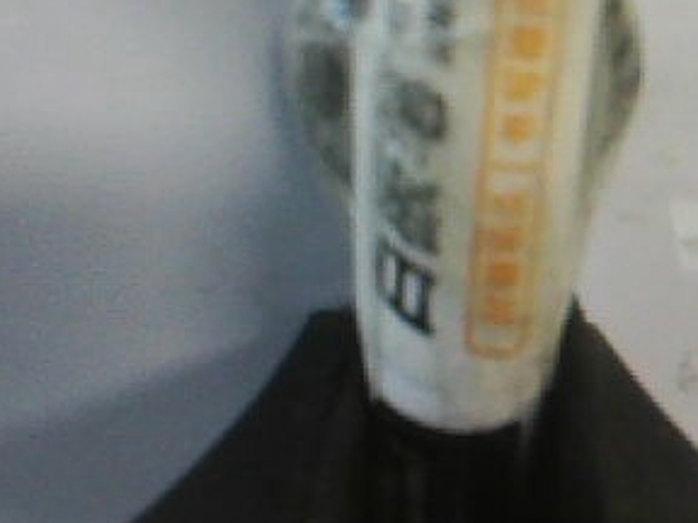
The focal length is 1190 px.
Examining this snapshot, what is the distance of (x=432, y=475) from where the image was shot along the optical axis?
0.106 meters

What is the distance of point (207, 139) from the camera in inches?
4.70

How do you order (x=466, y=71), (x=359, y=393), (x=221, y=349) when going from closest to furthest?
1. (x=466, y=71)
2. (x=359, y=393)
3. (x=221, y=349)

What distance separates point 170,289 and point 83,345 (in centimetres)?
1.2

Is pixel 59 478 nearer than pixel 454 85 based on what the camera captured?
No

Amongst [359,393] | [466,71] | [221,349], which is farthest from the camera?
[221,349]

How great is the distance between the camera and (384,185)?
3.59 inches

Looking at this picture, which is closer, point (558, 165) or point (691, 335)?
point (558, 165)

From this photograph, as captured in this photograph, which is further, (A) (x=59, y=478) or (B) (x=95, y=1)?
(A) (x=59, y=478)

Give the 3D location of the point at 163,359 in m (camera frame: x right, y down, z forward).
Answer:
(-0.020, 0.011, 0.136)

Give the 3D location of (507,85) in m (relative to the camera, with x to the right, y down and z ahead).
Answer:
(0.011, -0.012, 0.083)

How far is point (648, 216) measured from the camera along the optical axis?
0.421ft

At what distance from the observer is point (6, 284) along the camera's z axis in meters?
0.129

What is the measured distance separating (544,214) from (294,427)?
27 mm

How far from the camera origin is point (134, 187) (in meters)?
0.123

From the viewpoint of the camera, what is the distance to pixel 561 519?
0.099m

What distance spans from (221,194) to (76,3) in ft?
0.080

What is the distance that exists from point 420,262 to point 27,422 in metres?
0.066

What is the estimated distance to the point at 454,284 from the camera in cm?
9.3

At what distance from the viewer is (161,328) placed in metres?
0.134

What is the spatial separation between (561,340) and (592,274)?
23mm

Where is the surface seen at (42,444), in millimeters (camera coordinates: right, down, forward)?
(-35, 20, 143)
